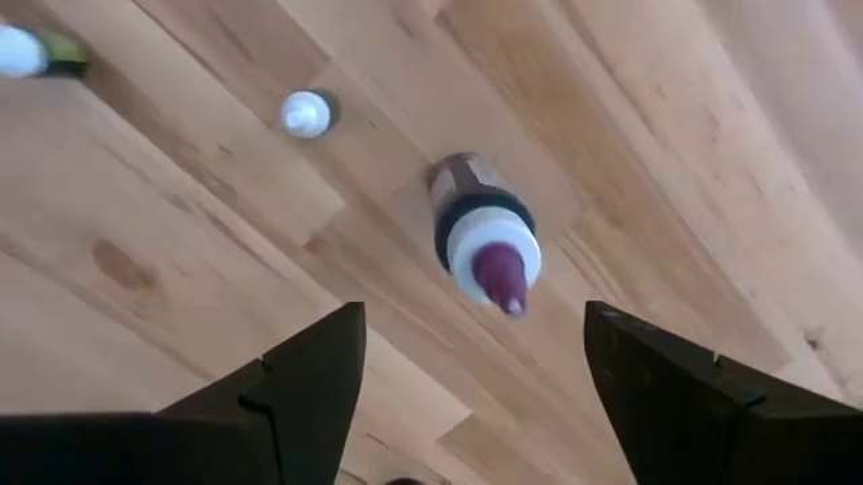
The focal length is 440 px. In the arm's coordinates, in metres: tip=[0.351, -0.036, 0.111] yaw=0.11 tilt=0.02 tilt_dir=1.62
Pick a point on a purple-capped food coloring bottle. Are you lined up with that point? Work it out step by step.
Purple-capped food coloring bottle: pixel (487, 243)
Where the gripper would land: (471, 285)
Error right in the picture ≈ 0.004 m
Error up in the picture ≈ 0.012 m
Picture right, in the arm's axes = (cos(yaw), sin(yaw)) = (cos(0.11), sin(0.11)) = (0.994, 0.110)
Picture up, in the arm's axes = (-sin(yaw), cos(yaw)) = (-0.110, 0.994)
Move = error right * picture right + error up * picture up = 0.004 * (0.994, 0.110) + 0.012 * (-0.110, 0.994) = (0.003, 0.012) m
Goal = tip + move = (0.351, -0.036) + (0.003, 0.012) = (0.354, -0.024) m
Length of the move = sqrt(0.003^2 + 0.012^2) = 0.012 m
Lined up (within 0.02 m)? 0.012 < 0.02, so yes
